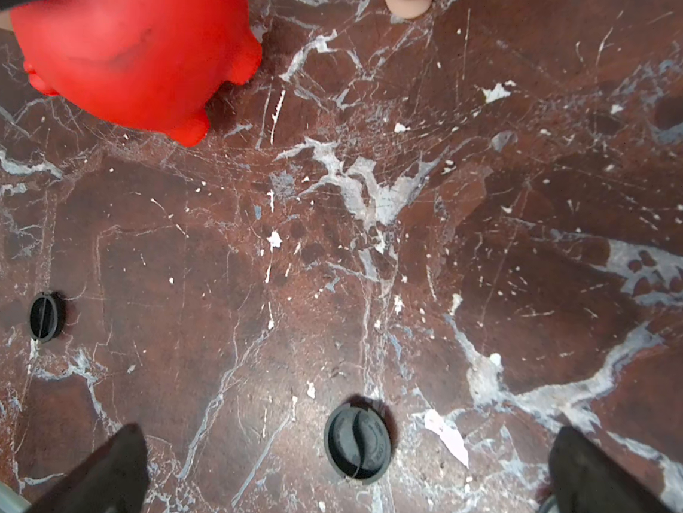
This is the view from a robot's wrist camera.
Looking at the picture, what's the actual width of the black plug at (x=358, y=444)? Answer in cm. No need to be exact.

4 centimetres

